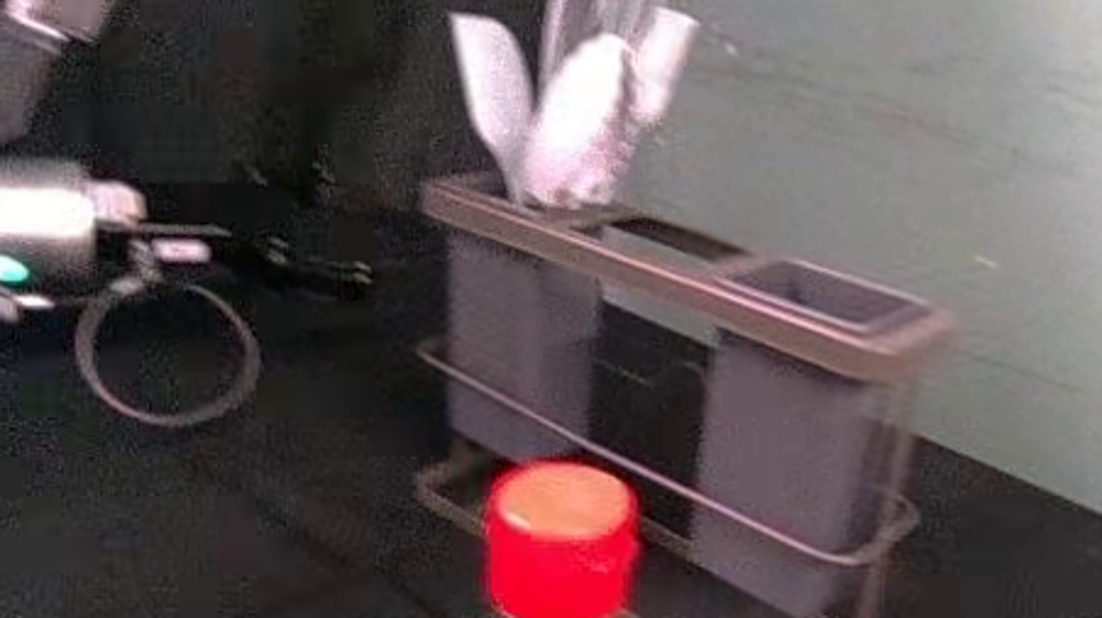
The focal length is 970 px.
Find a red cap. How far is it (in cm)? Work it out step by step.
Pixel: (558, 519)
Edge pixels: (487, 544), (636, 544)
Apparent span = 636 - 487 = 149 px
Actual span ≈ 3.1 cm
Distance from the camera = focal length × actual span / apparent span = 970 × 3.1 / 149 = 20.2 cm
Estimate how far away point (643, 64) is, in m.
0.40
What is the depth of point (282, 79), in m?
0.93
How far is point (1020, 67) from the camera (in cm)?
80.8
